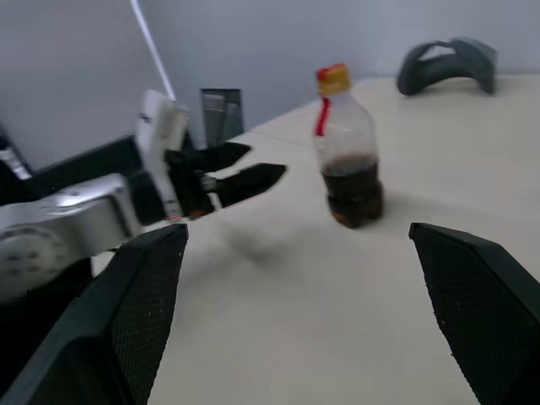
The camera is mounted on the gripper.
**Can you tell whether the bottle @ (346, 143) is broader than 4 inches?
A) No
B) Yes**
A

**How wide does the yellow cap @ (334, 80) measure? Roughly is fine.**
1 inch

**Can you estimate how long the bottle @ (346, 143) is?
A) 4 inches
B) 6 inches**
B

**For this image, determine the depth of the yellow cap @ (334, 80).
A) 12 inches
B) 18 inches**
A

